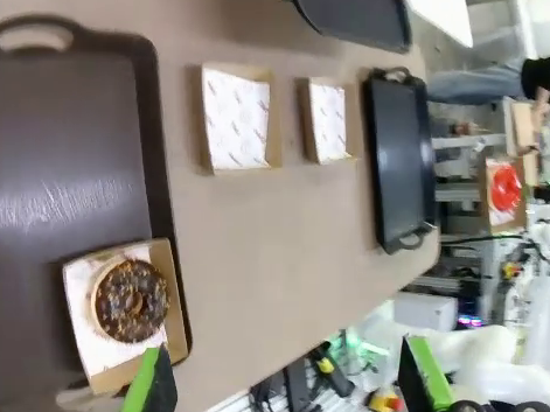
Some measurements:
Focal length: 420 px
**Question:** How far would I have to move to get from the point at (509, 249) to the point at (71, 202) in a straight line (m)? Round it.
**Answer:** 2.52 metres.

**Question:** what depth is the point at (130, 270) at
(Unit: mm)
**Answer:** 431 millimetres.

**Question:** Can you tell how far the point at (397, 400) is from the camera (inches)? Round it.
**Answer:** 43 inches.

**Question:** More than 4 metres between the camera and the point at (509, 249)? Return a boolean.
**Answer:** False

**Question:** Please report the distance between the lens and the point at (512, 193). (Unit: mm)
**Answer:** 704 millimetres.

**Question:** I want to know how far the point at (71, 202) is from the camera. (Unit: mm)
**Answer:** 412 millimetres.

